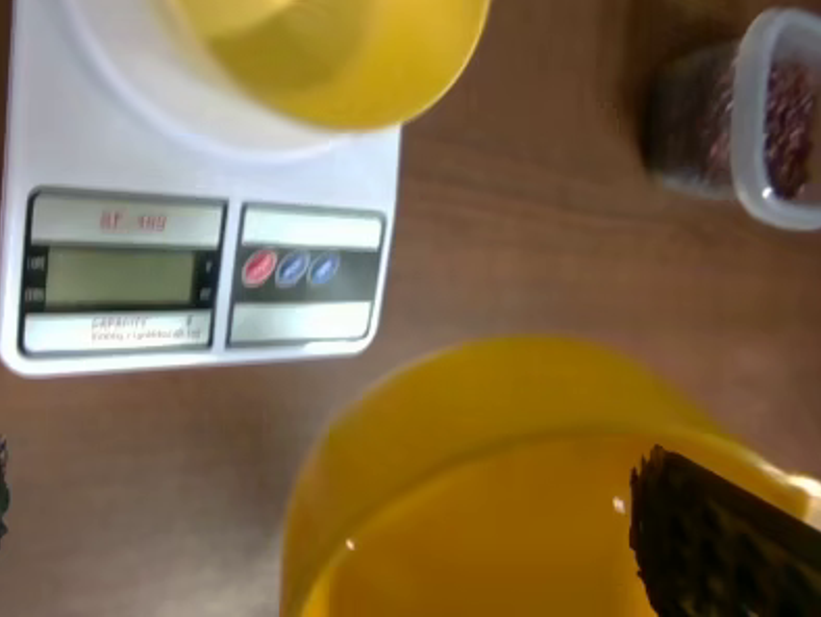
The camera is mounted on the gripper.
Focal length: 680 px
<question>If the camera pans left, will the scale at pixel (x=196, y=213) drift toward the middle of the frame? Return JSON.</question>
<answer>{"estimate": "yes"}</answer>
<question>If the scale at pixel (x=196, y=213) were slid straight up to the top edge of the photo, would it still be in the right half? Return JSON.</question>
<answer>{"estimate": "no"}</answer>
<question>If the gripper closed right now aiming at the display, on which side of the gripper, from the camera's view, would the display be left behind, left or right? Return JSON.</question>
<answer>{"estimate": "left"}</answer>
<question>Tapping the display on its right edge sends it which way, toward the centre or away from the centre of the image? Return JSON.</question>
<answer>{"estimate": "away from the centre"}</answer>
